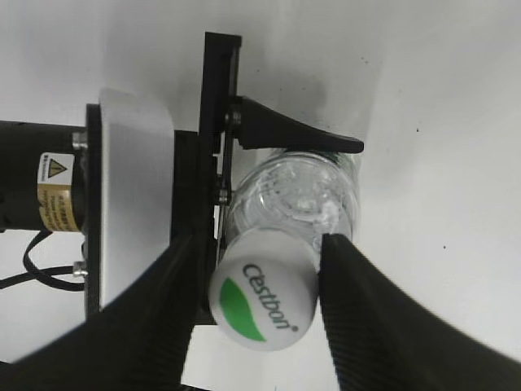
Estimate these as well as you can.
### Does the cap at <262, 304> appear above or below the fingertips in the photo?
below

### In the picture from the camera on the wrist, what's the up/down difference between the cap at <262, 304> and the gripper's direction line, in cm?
0.2 down

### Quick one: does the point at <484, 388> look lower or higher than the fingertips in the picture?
lower

